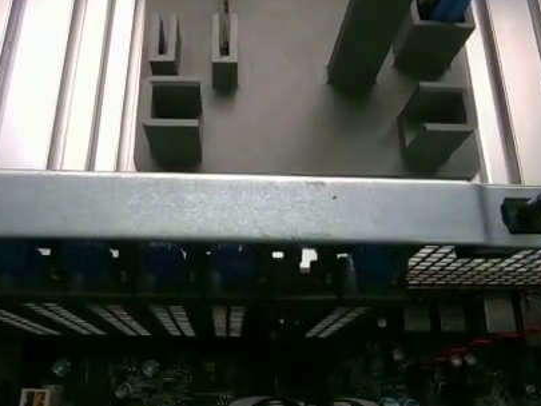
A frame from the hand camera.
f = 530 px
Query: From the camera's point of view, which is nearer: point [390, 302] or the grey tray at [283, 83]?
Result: point [390, 302]
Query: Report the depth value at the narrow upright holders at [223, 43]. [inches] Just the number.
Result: 12.5
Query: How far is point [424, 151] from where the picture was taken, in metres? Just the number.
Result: 0.310
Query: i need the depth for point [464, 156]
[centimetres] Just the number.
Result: 32.6
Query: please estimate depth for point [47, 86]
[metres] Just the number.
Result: 0.325
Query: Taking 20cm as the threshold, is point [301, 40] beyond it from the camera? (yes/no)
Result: Yes
